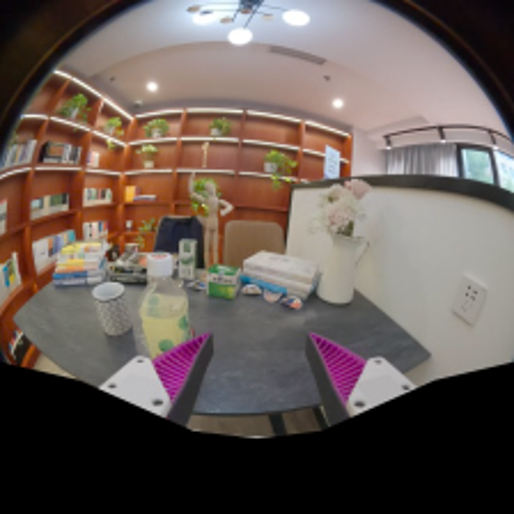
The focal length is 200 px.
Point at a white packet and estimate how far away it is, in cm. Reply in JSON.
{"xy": [281, 274], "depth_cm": 62.4}
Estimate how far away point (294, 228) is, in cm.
147.5
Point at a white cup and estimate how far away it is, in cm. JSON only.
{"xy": [111, 306], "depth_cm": 30.7}
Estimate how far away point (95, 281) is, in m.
0.50
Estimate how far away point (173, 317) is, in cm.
21.3
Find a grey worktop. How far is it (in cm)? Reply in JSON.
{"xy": [258, 349], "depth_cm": 37.3}
